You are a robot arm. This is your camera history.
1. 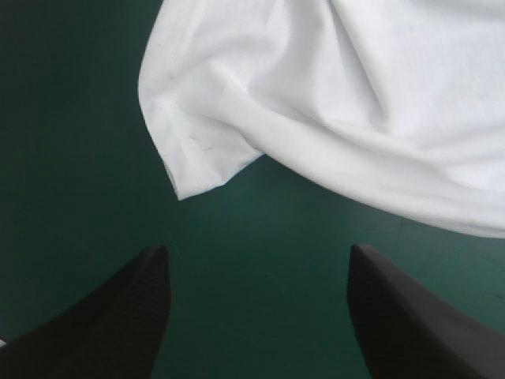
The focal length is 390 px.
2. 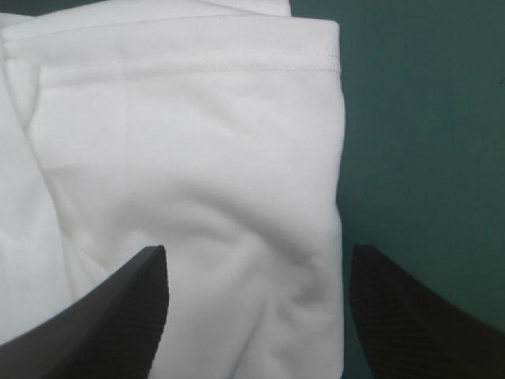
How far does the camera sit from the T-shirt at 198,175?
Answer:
18.6 cm
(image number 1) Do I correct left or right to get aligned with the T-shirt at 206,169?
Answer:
left
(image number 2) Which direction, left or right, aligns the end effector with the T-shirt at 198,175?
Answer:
left
